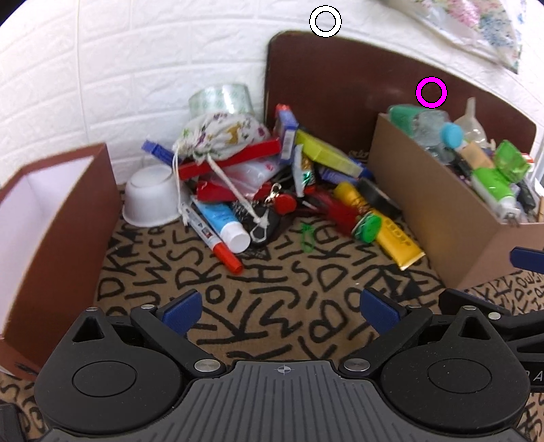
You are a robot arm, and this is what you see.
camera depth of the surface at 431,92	0.385 meters
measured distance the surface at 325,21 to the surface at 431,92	0.249 meters
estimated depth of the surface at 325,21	0.302 meters
